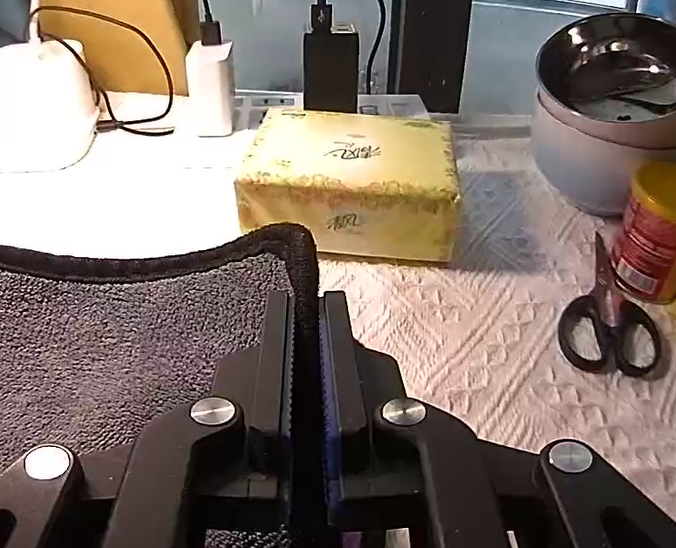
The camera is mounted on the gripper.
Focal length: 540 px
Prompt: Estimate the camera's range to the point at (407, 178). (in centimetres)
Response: about 28 centimetres

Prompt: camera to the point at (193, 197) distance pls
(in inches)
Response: about 14 inches

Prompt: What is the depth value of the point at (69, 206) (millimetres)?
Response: about 327 millimetres

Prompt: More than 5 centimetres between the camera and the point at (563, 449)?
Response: yes

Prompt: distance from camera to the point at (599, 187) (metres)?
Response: about 0.31 metres

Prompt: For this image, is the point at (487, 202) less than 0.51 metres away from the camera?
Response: yes

